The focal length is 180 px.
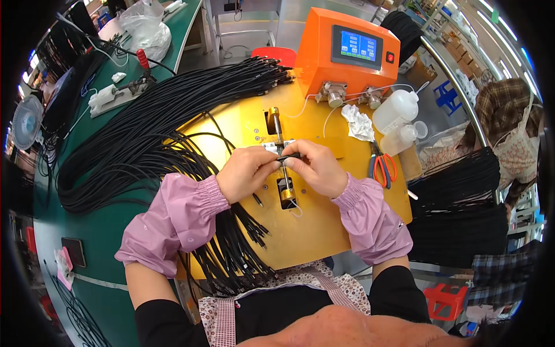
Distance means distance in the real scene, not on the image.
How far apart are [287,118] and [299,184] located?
0.488ft

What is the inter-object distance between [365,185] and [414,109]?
24.5cm

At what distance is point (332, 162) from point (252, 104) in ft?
0.774

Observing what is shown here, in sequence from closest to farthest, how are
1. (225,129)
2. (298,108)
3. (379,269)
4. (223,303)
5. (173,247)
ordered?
1. (223,303)
2. (173,247)
3. (379,269)
4. (225,129)
5. (298,108)

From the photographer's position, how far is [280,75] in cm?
38.3

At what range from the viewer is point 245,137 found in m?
0.355

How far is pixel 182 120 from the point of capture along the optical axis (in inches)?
12.77

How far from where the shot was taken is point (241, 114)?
37.2cm

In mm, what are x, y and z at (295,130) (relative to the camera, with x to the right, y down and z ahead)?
(34, -92, 377)

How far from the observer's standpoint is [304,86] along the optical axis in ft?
1.373

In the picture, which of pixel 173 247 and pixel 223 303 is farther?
pixel 173 247

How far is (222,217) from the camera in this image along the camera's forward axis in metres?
0.292

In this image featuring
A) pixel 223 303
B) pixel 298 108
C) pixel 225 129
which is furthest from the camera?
pixel 298 108

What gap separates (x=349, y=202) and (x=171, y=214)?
257 mm

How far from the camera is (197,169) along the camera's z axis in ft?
1.013

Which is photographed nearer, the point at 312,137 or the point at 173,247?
the point at 173,247

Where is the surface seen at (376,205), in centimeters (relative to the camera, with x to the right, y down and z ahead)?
(14.6, 4.8, 23.7)

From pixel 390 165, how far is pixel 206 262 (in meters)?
0.460

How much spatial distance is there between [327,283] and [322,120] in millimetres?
343

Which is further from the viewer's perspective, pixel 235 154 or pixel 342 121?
pixel 342 121

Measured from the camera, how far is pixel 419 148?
80.3 centimetres

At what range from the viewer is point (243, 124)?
0.365 meters

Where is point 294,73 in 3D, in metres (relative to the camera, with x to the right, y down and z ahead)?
(0.039, -0.267, 0.425)
